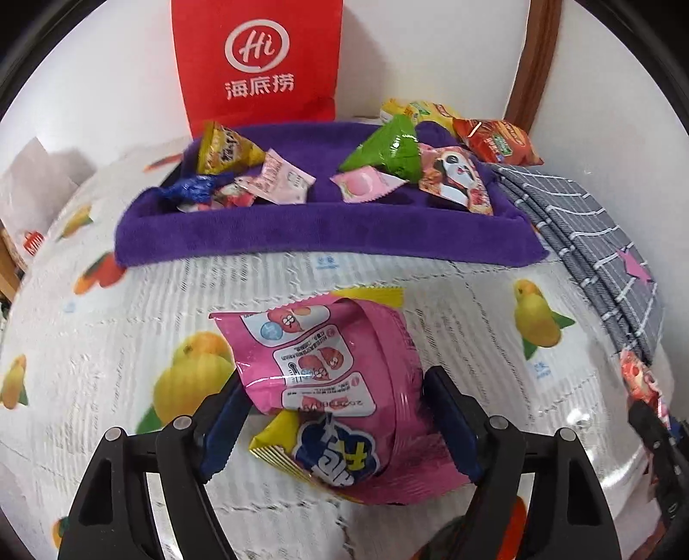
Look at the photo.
Measured from the camera, the spot at (356,283) is 17.3 cm away.
The depth of the spot at (156,405) is 11.4 cm.
When the spot at (508,314) and the spot at (268,172) are compared by distance to the camera, the closer is the spot at (508,314).
Relative to the camera, the spot at (555,309) sits at a depth of 17.2 cm.
In this image, the depth of the spot at (467,282) is roughly 18.0 cm.
Seen from the camera, the spot at (206,204) lies at a depth of 18.8 cm.
